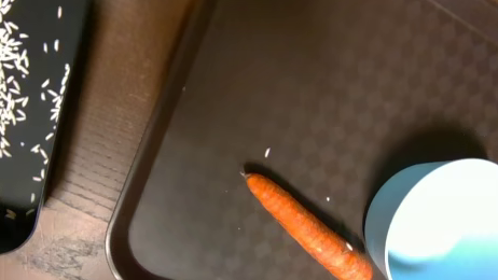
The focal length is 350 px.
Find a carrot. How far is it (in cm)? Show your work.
Pixel: (319, 240)
Endpoints: (297, 240), (316, 218)
Span in pixels = √((316 − 297)² + (240 − 218)²) = 29 px
Real span ≈ 2.2 cm
Depth = focal length × real span / span in pixels = 350 × 2.2 / 29 = 26.6 cm
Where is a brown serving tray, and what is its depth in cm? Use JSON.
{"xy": [350, 79], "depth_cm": 26.1}
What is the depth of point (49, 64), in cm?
22.3
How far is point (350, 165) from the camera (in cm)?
27.6
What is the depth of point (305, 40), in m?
0.249
